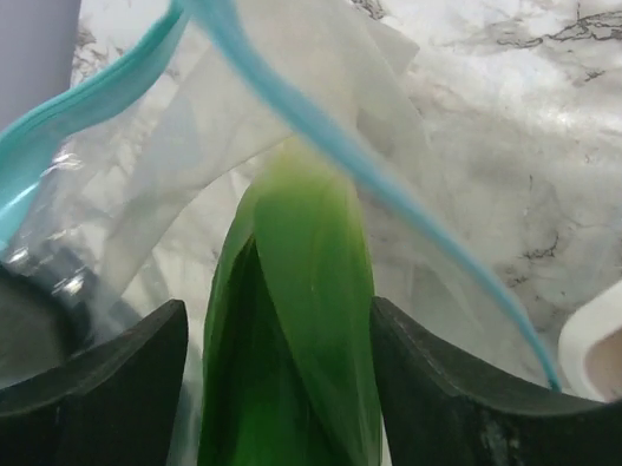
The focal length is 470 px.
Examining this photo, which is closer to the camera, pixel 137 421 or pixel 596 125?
pixel 137 421

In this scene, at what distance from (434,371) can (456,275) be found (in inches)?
7.11

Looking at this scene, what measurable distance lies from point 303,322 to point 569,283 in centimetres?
15.2

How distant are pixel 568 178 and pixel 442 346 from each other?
0.163m

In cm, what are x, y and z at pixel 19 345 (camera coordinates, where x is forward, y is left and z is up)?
(9.3, 6.1, -2.3)

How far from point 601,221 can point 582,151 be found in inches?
1.31

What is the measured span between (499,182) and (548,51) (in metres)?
0.065

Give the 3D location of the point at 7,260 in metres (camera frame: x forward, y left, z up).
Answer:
(0.097, 0.066, -0.006)

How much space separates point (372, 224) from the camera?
11.26 inches

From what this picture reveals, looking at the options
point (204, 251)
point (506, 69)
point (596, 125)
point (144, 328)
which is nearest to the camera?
point (144, 328)

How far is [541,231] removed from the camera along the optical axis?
9.08 inches

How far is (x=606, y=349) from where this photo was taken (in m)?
0.154

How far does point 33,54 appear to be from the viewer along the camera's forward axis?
20.06 inches

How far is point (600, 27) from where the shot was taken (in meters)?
0.212

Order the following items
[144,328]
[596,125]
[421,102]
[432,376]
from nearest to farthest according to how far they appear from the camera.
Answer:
1. [432,376]
2. [144,328]
3. [596,125]
4. [421,102]

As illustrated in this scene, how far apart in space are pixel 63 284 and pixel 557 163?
0.715 feet

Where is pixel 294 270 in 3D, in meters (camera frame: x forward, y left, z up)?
(0.140, 0.005, -0.011)

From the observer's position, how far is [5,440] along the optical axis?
53 mm

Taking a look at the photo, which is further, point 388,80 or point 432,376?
point 388,80

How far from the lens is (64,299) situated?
10.0 centimetres

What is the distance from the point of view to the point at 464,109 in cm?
25.0

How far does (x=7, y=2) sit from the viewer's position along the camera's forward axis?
472 mm

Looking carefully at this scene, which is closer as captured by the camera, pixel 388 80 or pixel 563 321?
pixel 563 321
